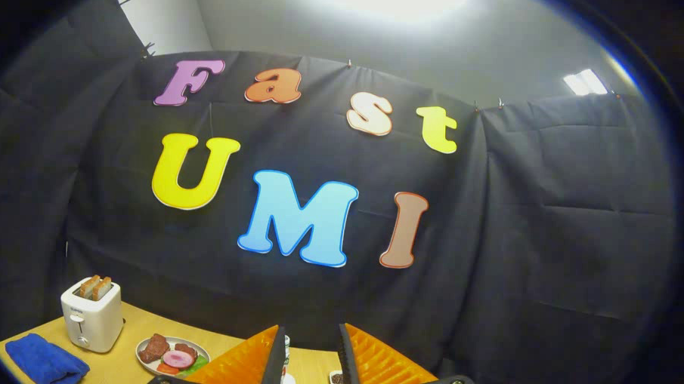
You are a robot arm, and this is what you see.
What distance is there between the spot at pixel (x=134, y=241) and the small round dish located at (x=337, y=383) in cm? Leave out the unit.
78.9

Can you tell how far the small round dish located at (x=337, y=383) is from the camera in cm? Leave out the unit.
45.8

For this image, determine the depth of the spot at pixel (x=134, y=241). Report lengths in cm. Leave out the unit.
56.7

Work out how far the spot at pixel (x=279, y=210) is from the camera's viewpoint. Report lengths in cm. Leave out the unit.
69.9

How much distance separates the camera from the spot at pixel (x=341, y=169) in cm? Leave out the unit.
76.7

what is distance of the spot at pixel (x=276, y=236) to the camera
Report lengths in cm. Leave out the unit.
68.5

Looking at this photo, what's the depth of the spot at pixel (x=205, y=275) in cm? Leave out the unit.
60.9

